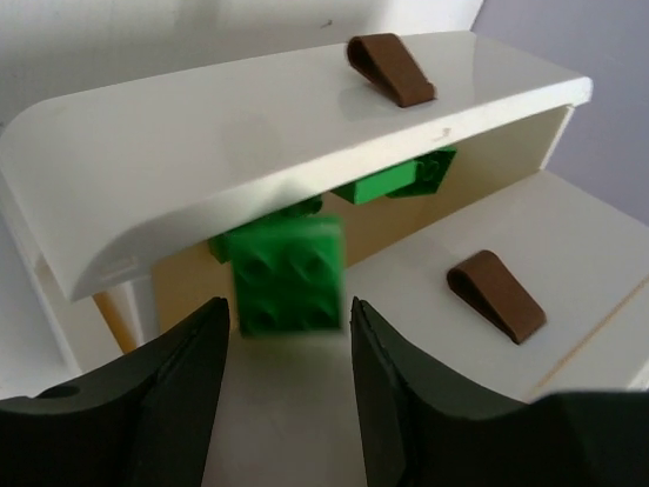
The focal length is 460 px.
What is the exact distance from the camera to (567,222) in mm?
230

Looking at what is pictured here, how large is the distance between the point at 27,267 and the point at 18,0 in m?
0.14

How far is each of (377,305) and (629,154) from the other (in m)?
0.28

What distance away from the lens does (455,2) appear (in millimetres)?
373

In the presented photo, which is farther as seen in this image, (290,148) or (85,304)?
(85,304)

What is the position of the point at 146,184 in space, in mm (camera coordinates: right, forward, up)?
(-48, 121, 16)

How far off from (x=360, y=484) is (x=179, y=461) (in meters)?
0.06

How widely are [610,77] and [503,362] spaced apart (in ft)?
0.96

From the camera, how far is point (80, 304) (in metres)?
0.17

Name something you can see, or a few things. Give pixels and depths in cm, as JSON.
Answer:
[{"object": "pulled-out drawer", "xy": [225, 131], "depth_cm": 14.4}, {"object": "green lego", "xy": [288, 275], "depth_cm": 13.8}]

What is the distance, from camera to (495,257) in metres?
0.19

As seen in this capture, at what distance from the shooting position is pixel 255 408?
140mm

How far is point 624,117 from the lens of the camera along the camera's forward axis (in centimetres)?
34.6

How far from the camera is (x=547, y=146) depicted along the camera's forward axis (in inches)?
10.23

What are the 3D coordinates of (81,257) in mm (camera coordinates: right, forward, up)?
(-59, 109, -3)

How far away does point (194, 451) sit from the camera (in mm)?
108

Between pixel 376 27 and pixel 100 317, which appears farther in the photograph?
pixel 376 27
